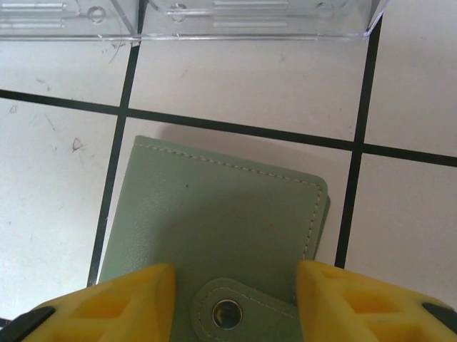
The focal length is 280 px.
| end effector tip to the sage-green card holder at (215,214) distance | 0.9 inches |
